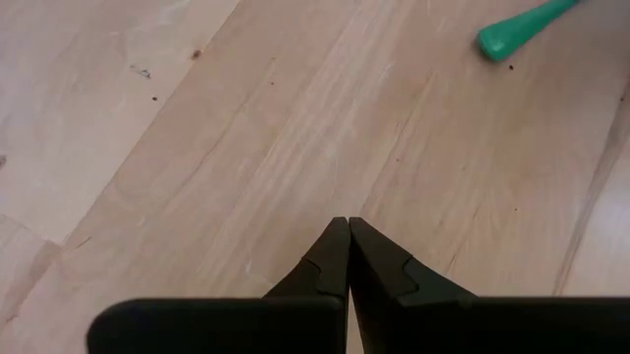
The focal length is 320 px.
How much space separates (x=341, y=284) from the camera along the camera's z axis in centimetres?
6.3

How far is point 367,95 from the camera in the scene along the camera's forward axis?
0.146 m

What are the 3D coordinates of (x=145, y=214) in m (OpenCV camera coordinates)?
(-0.068, 0.014, 0.125)

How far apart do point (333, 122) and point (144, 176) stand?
82mm

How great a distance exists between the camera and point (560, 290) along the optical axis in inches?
5.62

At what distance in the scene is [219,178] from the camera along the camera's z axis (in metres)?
0.131

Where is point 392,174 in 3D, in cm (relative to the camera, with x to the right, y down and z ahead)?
(3.3, -0.3, 14.2)

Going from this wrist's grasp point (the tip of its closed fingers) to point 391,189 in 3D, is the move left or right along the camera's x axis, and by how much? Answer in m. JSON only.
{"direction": "right", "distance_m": 0.022}

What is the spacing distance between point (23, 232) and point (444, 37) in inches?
7.85

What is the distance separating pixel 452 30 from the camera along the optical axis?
0.521 ft

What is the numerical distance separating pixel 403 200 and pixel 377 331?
78 millimetres

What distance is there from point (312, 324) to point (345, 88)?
125 mm

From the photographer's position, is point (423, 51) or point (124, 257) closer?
point (124, 257)

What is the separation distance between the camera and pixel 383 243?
83 mm

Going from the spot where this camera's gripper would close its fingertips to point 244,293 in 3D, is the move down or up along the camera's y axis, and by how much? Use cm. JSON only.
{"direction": "down", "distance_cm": 2.5}

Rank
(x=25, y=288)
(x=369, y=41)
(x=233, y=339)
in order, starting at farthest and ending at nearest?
(x=369, y=41) → (x=25, y=288) → (x=233, y=339)

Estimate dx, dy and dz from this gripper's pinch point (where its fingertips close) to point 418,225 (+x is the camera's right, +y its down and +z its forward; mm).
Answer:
(34, 1, 30)

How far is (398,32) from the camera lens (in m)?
0.154

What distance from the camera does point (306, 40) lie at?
147 mm

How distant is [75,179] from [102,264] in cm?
3.5

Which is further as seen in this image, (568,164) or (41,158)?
(568,164)

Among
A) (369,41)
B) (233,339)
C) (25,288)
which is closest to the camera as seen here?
(233,339)

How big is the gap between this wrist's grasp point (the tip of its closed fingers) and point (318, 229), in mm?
26

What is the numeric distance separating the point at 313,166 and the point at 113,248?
0.277ft

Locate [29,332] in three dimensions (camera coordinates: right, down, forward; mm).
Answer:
(-103, 54, 113)

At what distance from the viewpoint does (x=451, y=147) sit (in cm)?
14.8
